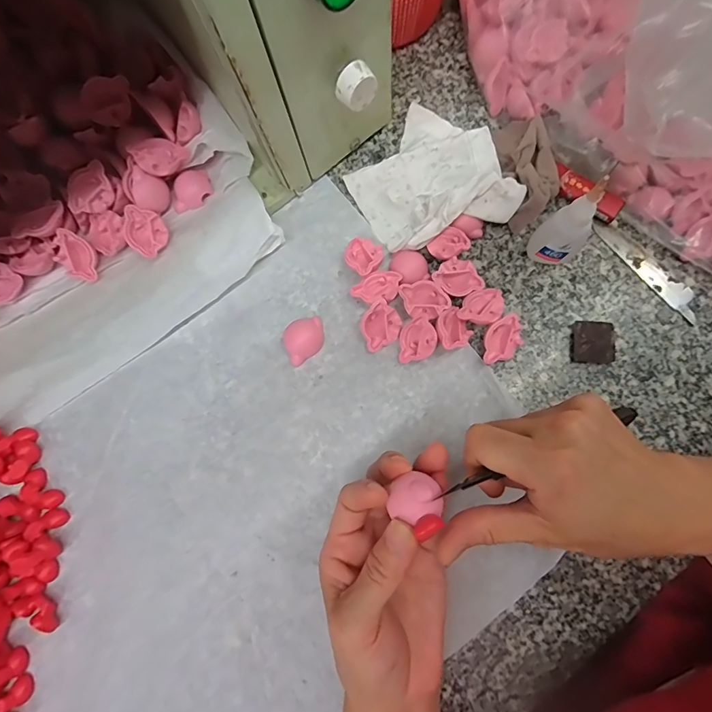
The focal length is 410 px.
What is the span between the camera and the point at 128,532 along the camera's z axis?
29.1 cm

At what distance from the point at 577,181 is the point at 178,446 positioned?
1.174ft

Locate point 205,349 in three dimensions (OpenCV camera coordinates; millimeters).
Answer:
(-113, -4, 319)

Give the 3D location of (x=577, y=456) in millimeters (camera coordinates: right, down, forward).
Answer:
(100, 46, 179)

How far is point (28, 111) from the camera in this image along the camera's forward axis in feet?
0.981

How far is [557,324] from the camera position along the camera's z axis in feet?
0.983

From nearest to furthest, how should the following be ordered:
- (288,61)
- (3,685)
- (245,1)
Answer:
1. (245,1)
2. (288,61)
3. (3,685)

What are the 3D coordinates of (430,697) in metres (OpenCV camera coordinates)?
(0.040, 0.179, 0.211)

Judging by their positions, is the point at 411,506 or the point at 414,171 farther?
the point at 414,171

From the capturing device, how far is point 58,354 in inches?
12.45

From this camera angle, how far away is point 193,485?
29.9cm

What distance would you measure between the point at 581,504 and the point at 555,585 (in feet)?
0.437

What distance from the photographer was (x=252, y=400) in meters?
0.307

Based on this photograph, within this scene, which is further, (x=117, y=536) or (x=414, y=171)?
(x=414, y=171)

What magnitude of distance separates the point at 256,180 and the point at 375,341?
0.158 meters

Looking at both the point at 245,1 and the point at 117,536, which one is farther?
the point at 117,536

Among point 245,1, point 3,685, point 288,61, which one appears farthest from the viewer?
point 3,685

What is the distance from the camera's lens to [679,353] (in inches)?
11.33

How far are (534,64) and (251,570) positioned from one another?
1.420 ft

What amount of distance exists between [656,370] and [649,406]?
2.7 centimetres

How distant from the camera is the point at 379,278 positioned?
1.011 feet

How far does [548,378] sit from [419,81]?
27.0 centimetres

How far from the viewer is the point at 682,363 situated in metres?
0.286
